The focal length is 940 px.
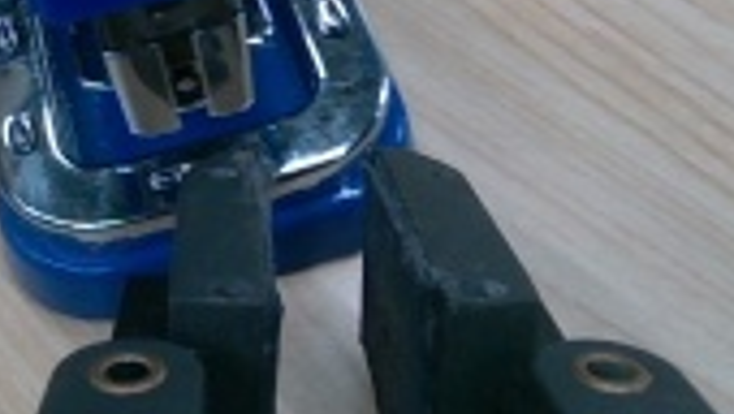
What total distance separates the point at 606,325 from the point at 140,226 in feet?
0.197

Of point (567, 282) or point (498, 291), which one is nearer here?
point (498, 291)

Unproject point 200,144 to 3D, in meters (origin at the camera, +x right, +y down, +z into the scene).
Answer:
(-0.021, -0.008, 0.116)

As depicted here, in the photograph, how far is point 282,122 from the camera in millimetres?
119

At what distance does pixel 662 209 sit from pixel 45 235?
0.082 metres

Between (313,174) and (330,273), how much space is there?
1.5cm

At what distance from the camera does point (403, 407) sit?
0.083m

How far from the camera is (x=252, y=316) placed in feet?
0.242

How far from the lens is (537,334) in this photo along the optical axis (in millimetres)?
75

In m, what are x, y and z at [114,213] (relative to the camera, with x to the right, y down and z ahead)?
(-0.031, 0.001, 0.112)

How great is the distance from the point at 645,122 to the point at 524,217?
0.079 feet

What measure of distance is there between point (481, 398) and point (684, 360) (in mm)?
55

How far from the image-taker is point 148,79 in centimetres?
9.7

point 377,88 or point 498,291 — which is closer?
point 498,291

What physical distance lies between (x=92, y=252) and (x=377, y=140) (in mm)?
39

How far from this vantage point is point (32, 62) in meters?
0.122

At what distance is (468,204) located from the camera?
0.285 ft

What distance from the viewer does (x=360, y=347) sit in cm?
12.1

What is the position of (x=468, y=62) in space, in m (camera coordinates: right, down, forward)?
(0.015, -0.022, 0.145)

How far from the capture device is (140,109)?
105mm
